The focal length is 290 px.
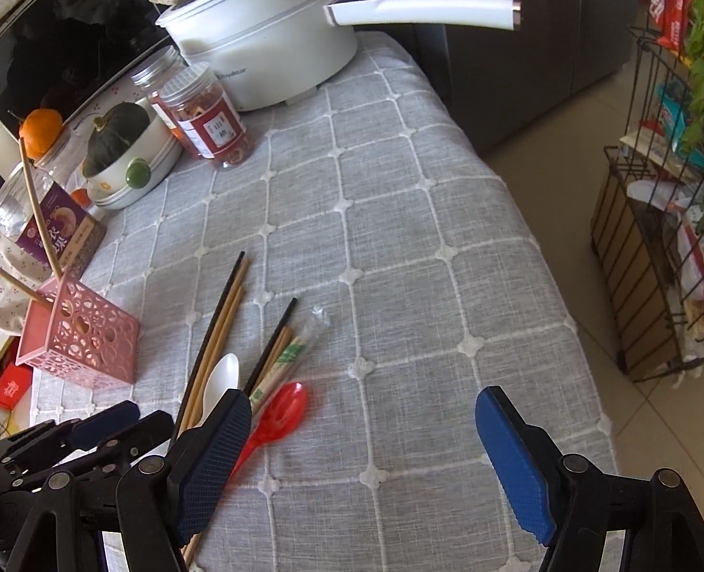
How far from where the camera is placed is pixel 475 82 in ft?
1.591

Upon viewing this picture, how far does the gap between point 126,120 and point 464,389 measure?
1.560 feet

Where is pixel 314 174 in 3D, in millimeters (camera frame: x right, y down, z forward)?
(-36, -107, 324)

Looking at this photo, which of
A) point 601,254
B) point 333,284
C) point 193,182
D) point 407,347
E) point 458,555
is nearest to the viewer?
point 458,555

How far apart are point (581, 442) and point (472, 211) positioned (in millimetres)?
183

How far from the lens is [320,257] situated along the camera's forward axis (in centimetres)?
27.7

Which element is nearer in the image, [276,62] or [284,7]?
[284,7]

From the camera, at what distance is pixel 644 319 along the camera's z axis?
12.74 inches

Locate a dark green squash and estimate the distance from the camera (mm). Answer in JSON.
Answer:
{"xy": [117, 137], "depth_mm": 339}

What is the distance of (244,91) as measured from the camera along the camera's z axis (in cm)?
36.4

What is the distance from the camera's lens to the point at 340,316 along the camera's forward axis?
24.8 cm

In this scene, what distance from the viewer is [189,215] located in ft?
1.157

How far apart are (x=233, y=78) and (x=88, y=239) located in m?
0.282

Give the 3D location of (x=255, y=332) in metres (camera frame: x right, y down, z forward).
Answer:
(-0.074, 0.035, 0.262)

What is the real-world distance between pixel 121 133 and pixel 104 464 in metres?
0.394

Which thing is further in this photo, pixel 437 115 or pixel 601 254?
pixel 601 254

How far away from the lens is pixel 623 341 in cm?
39.9

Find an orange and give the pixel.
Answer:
[41,130]

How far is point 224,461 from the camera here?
84 mm
